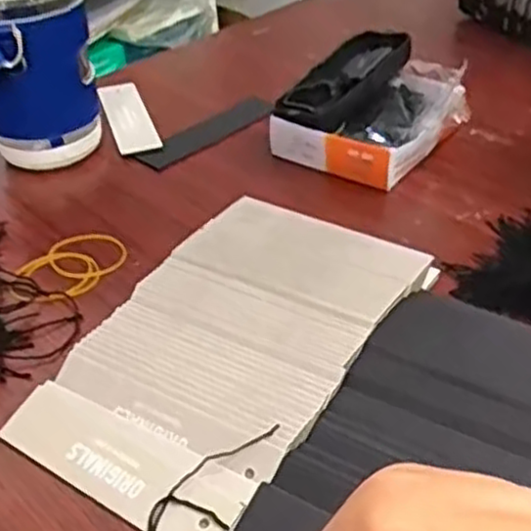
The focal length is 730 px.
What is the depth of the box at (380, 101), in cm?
51.5
